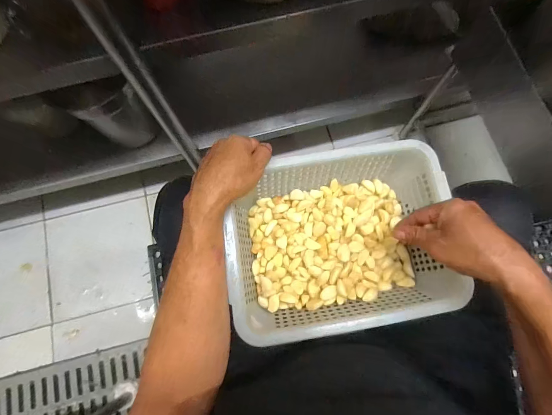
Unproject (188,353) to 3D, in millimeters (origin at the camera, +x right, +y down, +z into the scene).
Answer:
(-96, 160, 334)

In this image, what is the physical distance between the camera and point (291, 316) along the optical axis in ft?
1.41

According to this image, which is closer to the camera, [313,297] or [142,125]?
[313,297]

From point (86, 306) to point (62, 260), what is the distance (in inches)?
6.08

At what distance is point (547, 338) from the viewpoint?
281mm

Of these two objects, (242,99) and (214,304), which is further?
(242,99)

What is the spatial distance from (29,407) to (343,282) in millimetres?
908

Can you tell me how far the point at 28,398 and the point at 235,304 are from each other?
31.99 inches

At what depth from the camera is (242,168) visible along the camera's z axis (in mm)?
373

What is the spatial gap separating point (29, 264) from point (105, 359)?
0.36 meters

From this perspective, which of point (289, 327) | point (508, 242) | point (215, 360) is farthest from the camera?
point (289, 327)

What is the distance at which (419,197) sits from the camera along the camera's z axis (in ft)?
1.52

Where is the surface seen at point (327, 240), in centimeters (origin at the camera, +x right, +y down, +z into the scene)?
(7.9, 5.0, 46.4)

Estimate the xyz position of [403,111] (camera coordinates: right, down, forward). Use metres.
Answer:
(0.376, -0.281, 0.895)

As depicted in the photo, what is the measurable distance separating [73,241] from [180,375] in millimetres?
762

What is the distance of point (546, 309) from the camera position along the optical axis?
0.28m

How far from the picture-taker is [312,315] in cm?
41.9

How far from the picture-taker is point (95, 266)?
0.89m

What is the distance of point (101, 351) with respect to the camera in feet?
2.71

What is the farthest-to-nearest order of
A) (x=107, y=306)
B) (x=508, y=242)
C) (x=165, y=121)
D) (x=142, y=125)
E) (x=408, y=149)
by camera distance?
(x=107, y=306)
(x=142, y=125)
(x=165, y=121)
(x=408, y=149)
(x=508, y=242)

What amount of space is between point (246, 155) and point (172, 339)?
226mm

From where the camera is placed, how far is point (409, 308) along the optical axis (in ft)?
1.31

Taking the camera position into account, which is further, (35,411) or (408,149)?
(35,411)
